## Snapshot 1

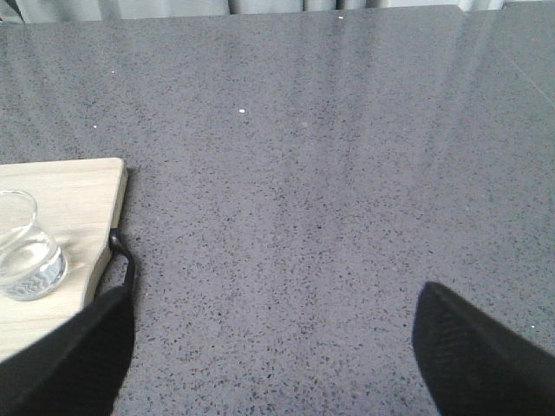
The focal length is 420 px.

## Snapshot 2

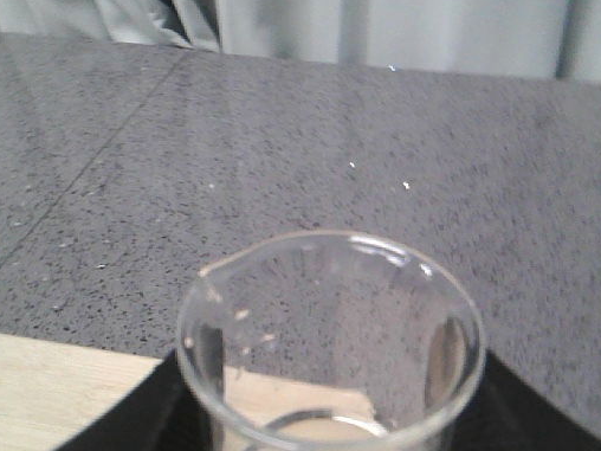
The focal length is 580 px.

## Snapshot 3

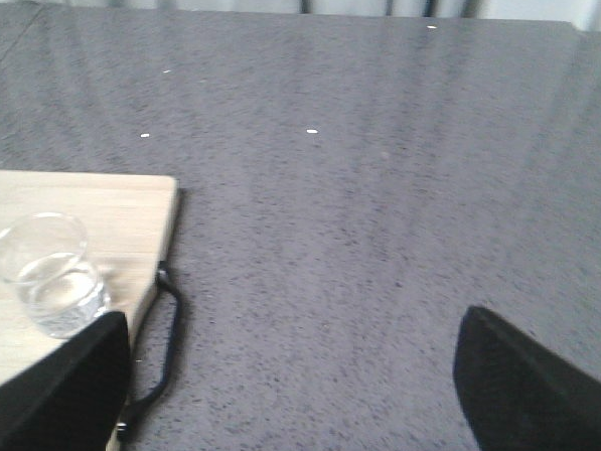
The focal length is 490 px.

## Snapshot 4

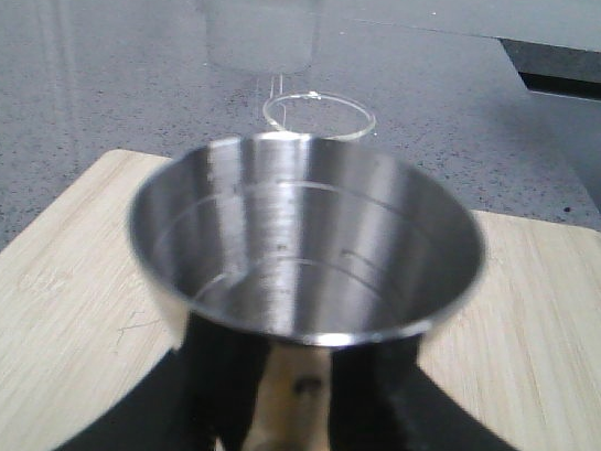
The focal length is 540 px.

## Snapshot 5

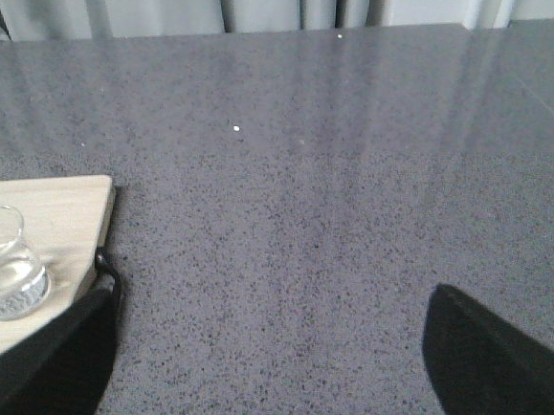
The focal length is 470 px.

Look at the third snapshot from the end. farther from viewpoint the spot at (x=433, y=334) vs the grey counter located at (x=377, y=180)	the grey counter located at (x=377, y=180)
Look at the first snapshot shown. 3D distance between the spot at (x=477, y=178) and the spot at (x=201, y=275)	0.264 m
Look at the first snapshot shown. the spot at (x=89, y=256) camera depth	0.309 m
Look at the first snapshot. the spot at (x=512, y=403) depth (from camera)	0.074 m
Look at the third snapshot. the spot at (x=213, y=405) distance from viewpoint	0.285 m
